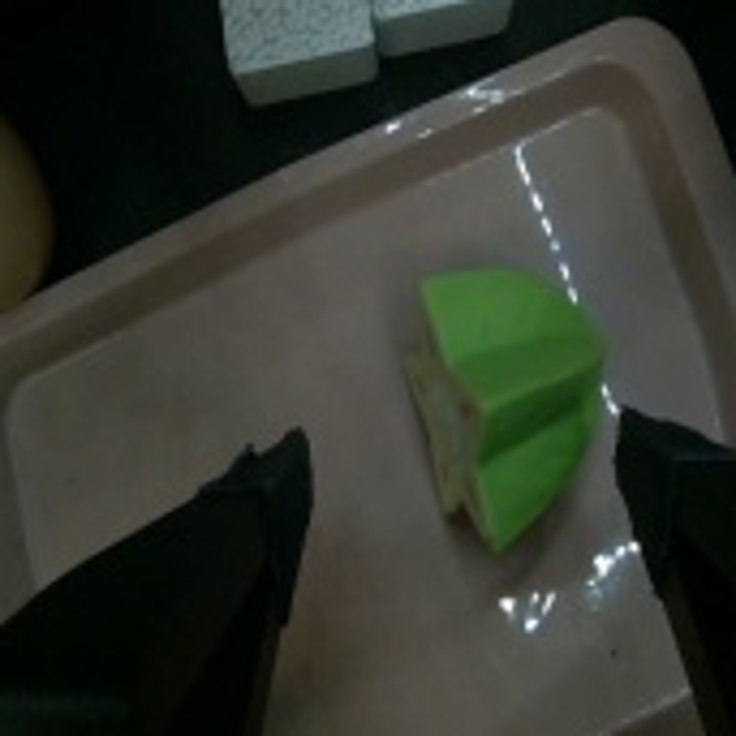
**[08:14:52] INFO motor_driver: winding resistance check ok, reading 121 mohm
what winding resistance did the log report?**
121 mohm

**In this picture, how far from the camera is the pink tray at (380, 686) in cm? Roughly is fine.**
~19 cm

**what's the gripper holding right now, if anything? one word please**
nothing

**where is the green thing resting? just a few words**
on the pale pinkish tray

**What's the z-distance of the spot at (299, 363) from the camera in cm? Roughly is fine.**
~20 cm

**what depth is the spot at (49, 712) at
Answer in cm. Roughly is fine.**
~7 cm

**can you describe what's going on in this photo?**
a dark two-fingered gripper is open over a pale pinkish tray, with a ridged bright green object lying between its fingers. a couple of whitish blocks sit on the dark surface beyond the tray, and part of a rounded yellowish thing shows at the left edge. the lighting is dim, with some shiny reflections on the tray.

